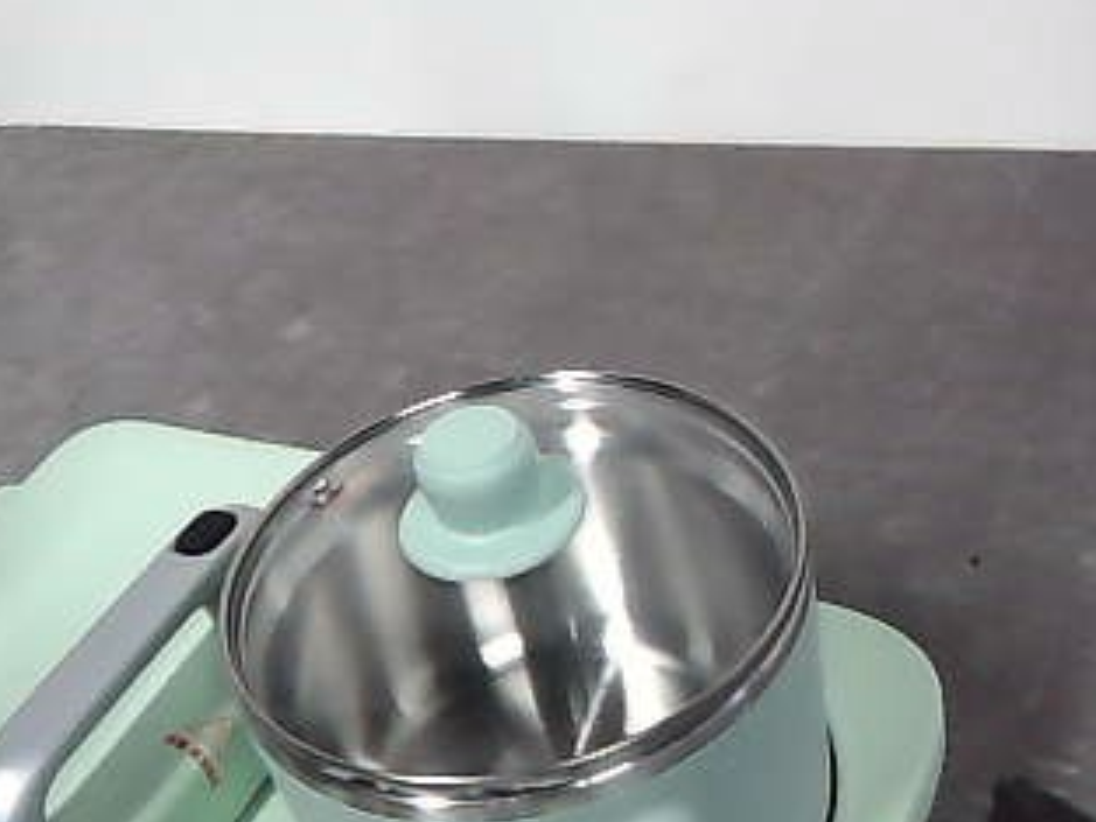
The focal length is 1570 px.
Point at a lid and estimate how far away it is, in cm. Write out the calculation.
Pixel: (516, 596)
Edge pixels: (240, 685), (795, 501)
Apparent size = sqrt((795 - 240)^2 + (685 - 501)^2) = 585 px
Real size: about 15.0 cm
Depth = focal length * real size / apparent size = 1570 * 15.0 / 585 = 40.3 cm
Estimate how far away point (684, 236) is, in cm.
79.4
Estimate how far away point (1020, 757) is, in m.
0.502
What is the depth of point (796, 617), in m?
0.383
